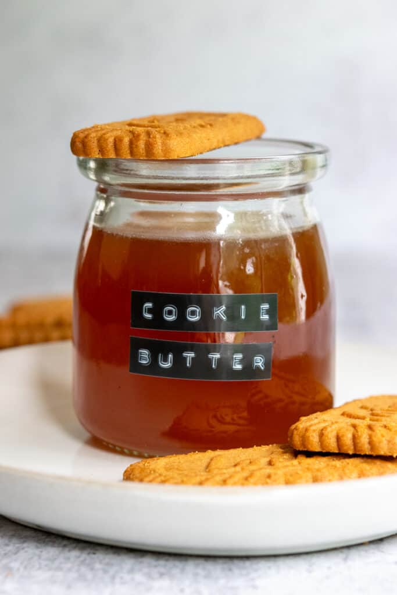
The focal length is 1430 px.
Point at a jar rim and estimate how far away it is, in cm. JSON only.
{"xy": [218, 169], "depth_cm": 35.0}
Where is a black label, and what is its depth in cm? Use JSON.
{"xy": [204, 311], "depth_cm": 35.1}
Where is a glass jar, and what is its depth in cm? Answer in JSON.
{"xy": [204, 300], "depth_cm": 35.1}
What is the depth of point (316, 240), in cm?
37.8
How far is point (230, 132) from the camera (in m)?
0.369
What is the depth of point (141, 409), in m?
0.363
